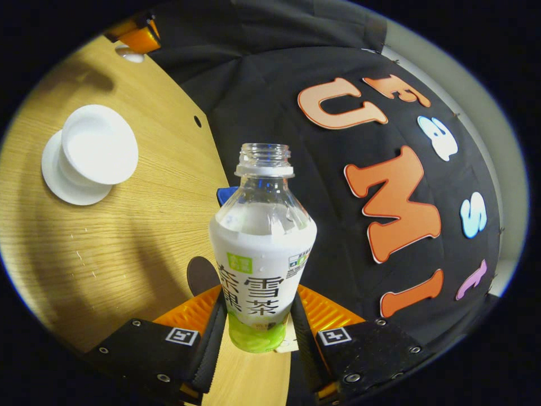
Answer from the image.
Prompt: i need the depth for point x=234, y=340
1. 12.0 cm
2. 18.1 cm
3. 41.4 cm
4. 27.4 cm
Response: 1

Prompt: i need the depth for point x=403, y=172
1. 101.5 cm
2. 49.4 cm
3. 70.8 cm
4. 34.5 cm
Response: 2

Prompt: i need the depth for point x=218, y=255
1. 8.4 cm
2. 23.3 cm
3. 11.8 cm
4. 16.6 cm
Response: 1

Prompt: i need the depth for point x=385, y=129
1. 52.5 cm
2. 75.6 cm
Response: 1

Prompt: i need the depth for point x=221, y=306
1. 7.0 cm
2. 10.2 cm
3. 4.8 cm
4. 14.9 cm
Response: 2

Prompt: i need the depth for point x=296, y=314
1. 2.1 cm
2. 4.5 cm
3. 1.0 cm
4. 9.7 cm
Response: 4

